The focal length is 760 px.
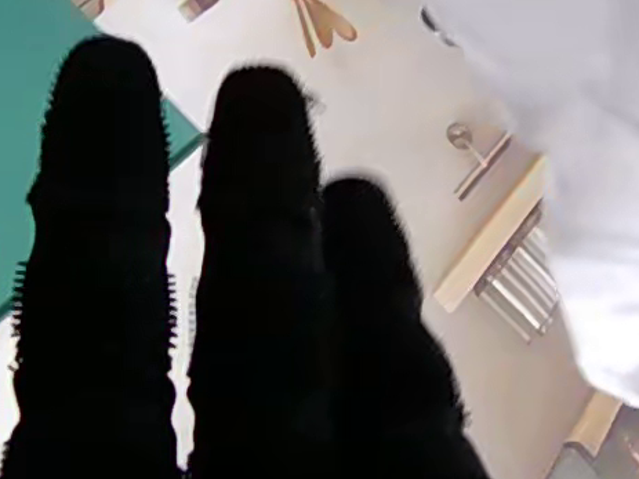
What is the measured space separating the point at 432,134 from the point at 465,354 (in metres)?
0.24

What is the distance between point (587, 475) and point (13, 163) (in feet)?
2.40

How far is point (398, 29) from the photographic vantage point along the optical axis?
849 mm

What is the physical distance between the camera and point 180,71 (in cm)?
72.8

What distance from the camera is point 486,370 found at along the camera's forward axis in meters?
0.81

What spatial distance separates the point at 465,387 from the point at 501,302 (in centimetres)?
10.2

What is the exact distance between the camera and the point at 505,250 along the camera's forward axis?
2.787 ft

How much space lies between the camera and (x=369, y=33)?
830 millimetres

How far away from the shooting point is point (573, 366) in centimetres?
86.1

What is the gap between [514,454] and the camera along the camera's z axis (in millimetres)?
807

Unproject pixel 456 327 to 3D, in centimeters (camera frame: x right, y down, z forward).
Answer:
(14.0, 9.0, 80.5)

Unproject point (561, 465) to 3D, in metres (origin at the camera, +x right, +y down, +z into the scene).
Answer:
(0.251, 0.236, 0.831)

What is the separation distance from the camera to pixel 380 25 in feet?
2.75

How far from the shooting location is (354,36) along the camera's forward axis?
82.2 cm

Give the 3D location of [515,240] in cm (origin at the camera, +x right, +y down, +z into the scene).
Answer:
(21.5, 0.0, 85.8)
